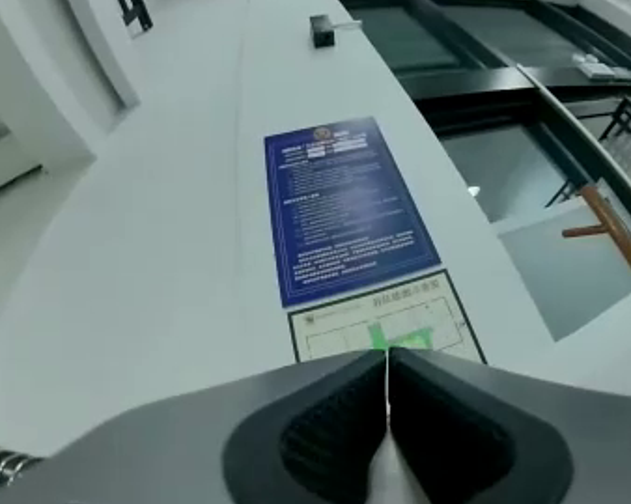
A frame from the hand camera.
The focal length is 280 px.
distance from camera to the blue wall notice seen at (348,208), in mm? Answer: 578 millimetres
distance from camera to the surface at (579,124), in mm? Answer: 894 millimetres
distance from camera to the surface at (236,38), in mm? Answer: 1132 millimetres
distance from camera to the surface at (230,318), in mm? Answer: 526 millimetres
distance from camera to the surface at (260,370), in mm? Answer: 475 millimetres
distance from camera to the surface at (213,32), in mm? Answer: 1226 millimetres
